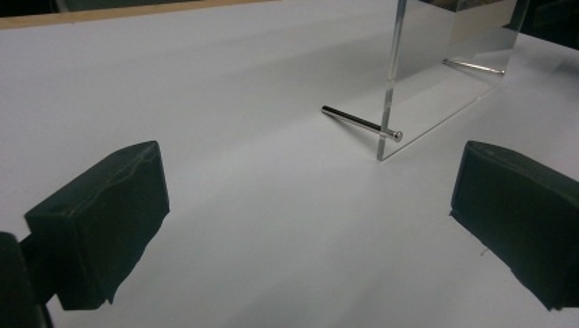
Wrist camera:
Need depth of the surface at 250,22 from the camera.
About 38.9 cm
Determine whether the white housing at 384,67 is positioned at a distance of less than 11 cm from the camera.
This photo doesn't show any white housing.
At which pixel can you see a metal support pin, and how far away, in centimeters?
359,123, 22.8 cm
